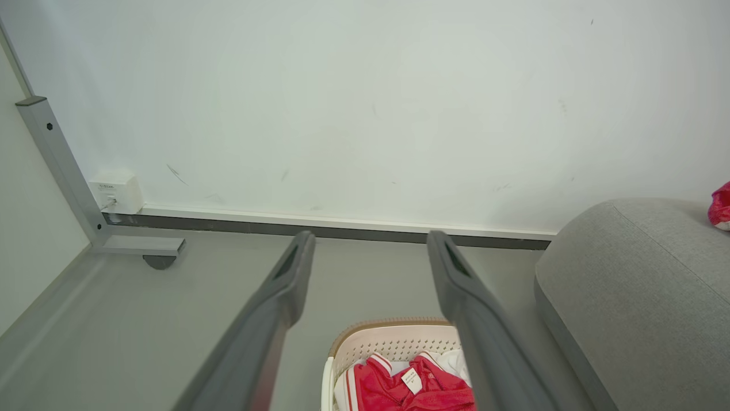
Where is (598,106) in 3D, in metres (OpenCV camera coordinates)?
(0.547, -0.233, 0.651)

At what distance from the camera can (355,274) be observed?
72.9cm

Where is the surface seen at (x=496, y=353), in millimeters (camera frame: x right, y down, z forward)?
(30, 34, 62)

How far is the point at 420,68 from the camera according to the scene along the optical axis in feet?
1.951

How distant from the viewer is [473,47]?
0.577 meters

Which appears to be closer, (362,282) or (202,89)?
(202,89)

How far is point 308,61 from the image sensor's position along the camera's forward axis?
580 mm

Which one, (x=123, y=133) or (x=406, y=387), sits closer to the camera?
(x=406, y=387)

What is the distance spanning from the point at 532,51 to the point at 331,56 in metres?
0.415

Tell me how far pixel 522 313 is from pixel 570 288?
0.595ft

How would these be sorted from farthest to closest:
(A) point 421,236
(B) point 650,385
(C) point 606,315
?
(A) point 421,236 → (C) point 606,315 → (B) point 650,385

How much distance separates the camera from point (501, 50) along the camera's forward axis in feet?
1.909

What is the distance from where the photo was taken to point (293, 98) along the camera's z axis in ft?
2.025

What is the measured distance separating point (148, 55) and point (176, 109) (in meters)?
0.108

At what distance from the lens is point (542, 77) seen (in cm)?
61.4

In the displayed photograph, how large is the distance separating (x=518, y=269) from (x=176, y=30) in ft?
3.298

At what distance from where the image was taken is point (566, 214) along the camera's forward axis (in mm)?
827

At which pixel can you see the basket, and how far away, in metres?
(393, 343), 0.479 metres
